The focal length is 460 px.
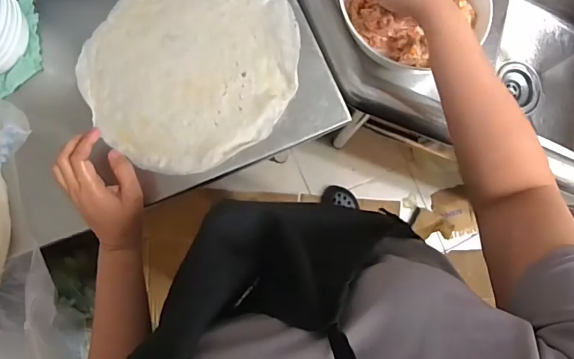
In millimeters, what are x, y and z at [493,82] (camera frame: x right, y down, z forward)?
(183, -80, 369)

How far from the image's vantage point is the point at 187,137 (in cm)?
49.5

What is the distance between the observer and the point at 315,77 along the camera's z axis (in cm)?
49.8

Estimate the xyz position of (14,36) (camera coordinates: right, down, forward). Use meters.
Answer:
(-0.316, -0.152, 0.441)

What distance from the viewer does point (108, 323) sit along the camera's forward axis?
1.425 ft

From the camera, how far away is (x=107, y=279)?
1.476 feet

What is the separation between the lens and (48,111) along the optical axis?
1.903 ft

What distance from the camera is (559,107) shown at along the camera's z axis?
909mm

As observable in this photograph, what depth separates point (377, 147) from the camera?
4.331 feet

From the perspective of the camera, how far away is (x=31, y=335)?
16.20 inches

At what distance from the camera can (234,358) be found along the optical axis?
262 mm
